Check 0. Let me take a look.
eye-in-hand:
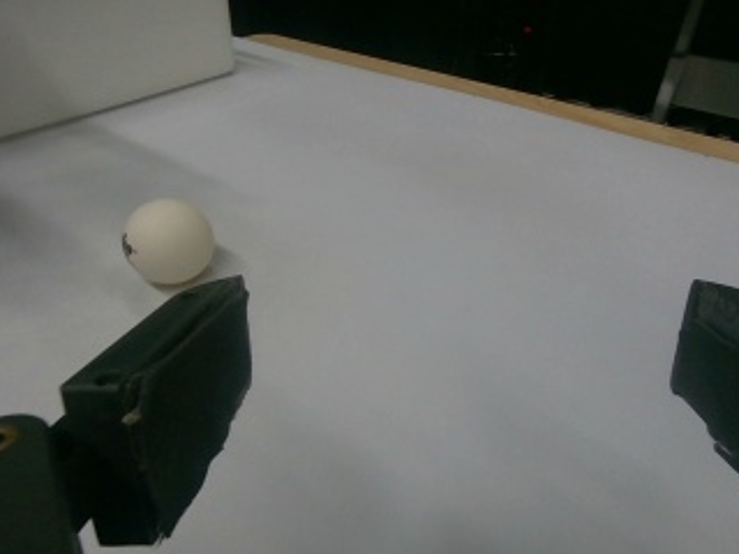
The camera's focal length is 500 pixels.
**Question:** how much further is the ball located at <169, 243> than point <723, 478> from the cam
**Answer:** 68 millimetres

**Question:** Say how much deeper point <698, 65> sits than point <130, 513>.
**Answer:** 1316 millimetres

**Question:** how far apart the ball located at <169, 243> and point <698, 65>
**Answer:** 1674 millimetres

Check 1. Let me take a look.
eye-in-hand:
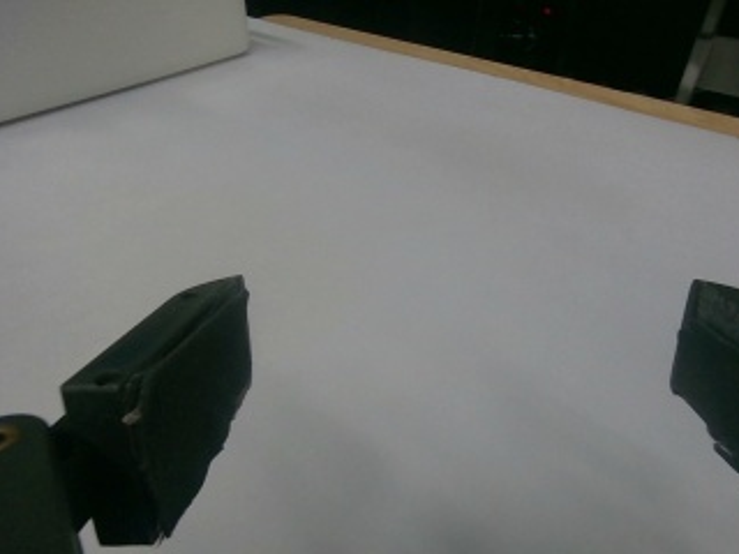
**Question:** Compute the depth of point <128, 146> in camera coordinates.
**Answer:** 349 millimetres

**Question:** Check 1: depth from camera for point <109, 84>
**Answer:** 413 millimetres

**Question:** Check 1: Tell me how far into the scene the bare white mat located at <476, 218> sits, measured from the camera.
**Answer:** 269 millimetres

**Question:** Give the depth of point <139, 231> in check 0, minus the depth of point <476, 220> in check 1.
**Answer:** -39 millimetres

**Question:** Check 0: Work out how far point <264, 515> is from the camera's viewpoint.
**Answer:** 160 millimetres

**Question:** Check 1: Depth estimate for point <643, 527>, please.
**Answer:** 142 millimetres

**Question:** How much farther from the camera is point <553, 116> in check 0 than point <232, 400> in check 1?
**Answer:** 330 millimetres

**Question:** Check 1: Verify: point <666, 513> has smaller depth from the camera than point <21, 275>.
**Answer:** yes

